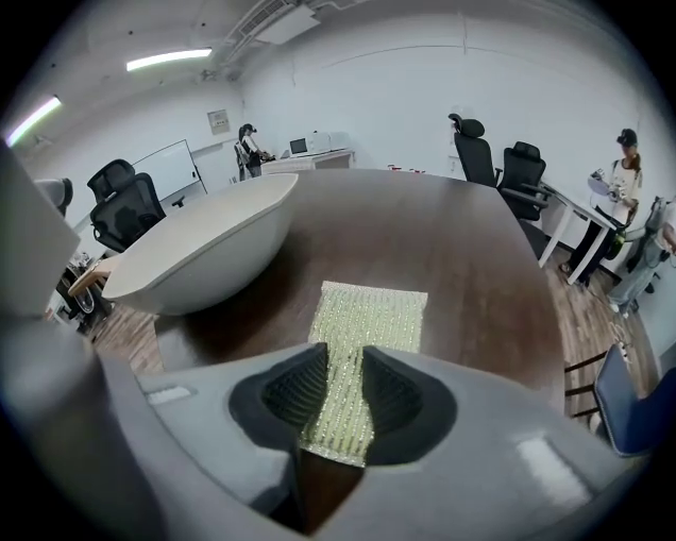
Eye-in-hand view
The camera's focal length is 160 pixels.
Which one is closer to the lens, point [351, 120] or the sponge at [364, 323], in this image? the sponge at [364, 323]
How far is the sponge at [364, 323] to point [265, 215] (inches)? 5.2 inches
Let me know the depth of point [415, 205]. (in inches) 12.7 inches
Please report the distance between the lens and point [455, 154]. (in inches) 57.0 inches
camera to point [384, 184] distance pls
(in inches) 17.5 inches
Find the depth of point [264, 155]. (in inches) 107.6 inches
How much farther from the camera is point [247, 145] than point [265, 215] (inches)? 89.5 inches
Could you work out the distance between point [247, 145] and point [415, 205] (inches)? 143.6 inches
